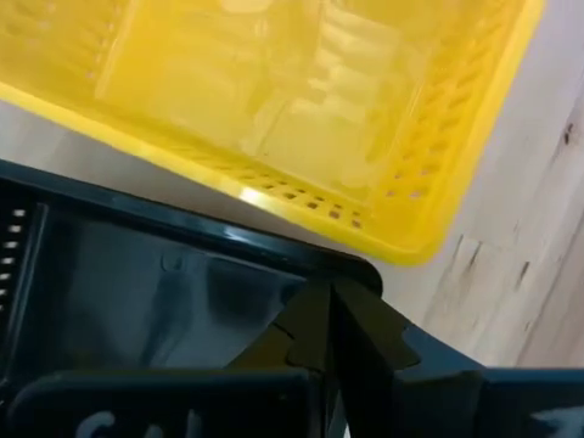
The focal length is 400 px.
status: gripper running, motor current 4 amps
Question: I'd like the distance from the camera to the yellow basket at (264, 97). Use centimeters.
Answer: 20.5

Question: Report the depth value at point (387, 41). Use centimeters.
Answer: 20.2

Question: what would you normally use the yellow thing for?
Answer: holding or storing small items

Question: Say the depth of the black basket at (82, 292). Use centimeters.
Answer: 20.0

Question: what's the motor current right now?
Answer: 4 amps

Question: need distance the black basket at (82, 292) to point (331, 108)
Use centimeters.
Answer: 15.9

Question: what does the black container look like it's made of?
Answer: plastic

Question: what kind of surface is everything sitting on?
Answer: a light wooden surface

